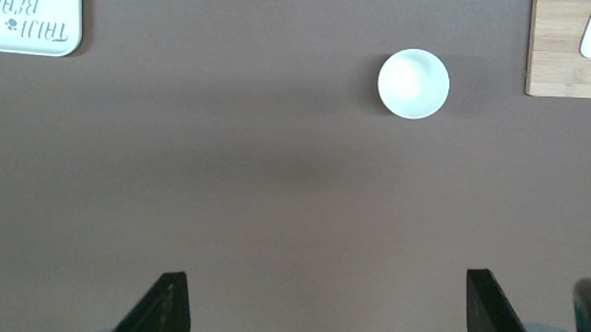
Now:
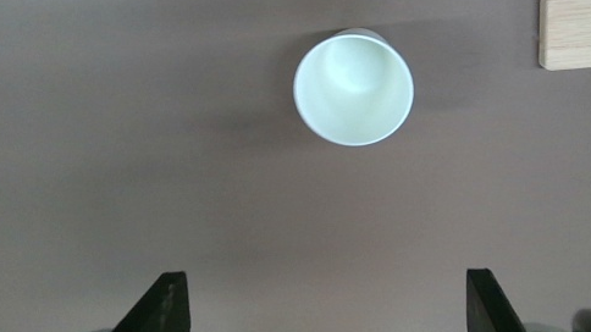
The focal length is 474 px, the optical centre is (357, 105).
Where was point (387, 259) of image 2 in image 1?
[410, 221]
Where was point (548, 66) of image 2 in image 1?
[531, 93]
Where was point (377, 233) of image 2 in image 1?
[405, 200]
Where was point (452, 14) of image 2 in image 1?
[473, 53]
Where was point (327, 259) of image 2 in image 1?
[367, 216]
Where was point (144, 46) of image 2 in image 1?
[273, 49]
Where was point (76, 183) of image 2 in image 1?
[202, 137]
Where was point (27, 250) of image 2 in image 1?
[152, 184]
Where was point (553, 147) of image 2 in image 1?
[531, 150]
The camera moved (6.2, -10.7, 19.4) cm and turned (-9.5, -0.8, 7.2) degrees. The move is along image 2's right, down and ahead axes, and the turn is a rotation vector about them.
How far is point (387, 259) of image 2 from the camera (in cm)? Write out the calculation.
In image 1: (410, 221)
Lens distortion: small
Without the rotation = (410, 221) rotated by (9.5, 0.8, -7.2) degrees = (424, 133)
Disparity in y = 133 − 259 = -126 px
Pixels from centre = 133 − 105 = 28 px
Depth = (focal length × move down − pixels from centre × move ahead) / disparity = (474 × (-10.7) − 28 × 19.4) / (-126) = (-5071.8 − 543.2) / (-126) = -5615 / (-126) = 44.6 cm
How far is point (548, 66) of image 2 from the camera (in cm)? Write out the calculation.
In image 1: (531, 93)
Lens distortion: small
Without the rotation = (531, 93) rotated by (9.5, 0.8, -7.2) degrees = (535, -10)
Disparity in y = -10 − 66 = -76 px
Pixels from centre = -10 − 105 = -115 px
Depth = (focal length × move down − pixels from centre × move ahead) / disparity = (474 × (-10.7) − (-115) × 19.4) / (-76) = (-5071.8 − (-2231)) / (-76) = -2840.8 / (-76) = 37.4 cm
